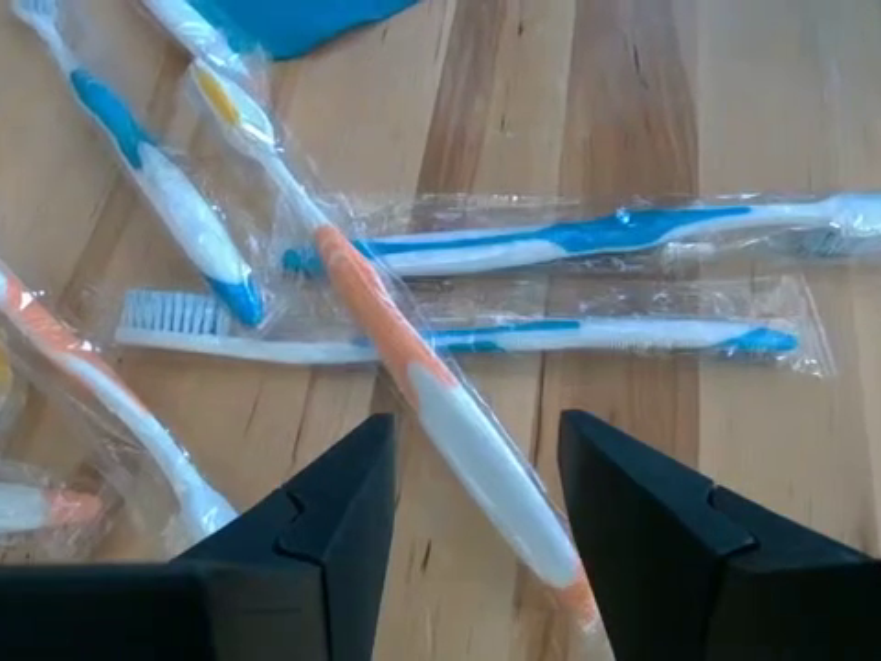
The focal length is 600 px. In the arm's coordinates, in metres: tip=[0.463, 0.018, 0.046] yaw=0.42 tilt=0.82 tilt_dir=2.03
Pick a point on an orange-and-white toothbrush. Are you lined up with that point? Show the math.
Orange-and-white toothbrush: pixel (419, 377)
Where the gripper would land if it went straight down: (480, 477)
Error right in the image ~ -0.015 m
Error up in the image ~ 0.023 m
Image right, in the arm's axes = (cos(yaw), sin(yaw)) = (cos(0.42), sin(0.42)) = (0.913, 0.408)
Image up, in the arm's axes = (-sin(yaw), cos(yaw)) = (-0.408, 0.913)
Move = error right * image right + error up * image up = -0.015 * (0.913, 0.408) + 0.023 * (-0.408, 0.913) = (-0.023, 0.015) m
Goal = tip + move = (0.463, 0.018) + (-0.023, 0.015) = (0.440, 0.033) m
Distance to move = sqrt((-0.023)**2 + 0.015**2) = 0.027 m
Lined up (within 0.02 m)? 0.027 >= 0.02, so no
